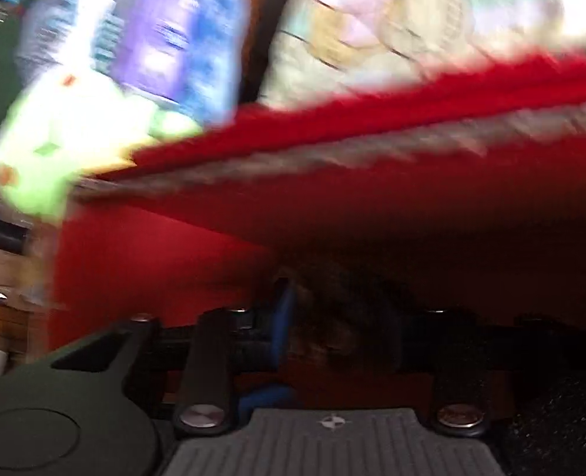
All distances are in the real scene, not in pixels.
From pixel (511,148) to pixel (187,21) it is 48 cm.
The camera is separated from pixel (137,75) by 39 cm.
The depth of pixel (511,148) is 5 cm.
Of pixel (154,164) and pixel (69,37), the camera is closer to pixel (154,164).
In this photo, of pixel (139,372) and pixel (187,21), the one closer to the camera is pixel (139,372).
